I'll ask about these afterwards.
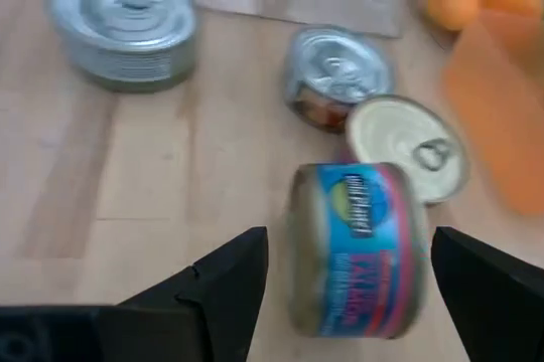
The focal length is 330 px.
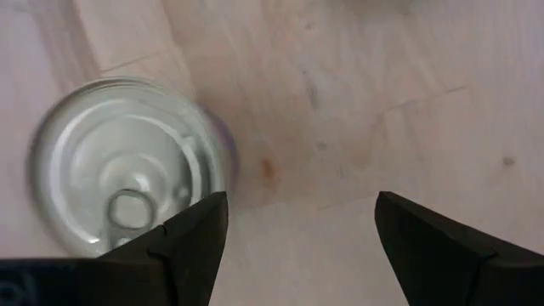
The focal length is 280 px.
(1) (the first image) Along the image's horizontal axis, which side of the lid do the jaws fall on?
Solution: left
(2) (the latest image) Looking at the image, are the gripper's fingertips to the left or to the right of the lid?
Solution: right
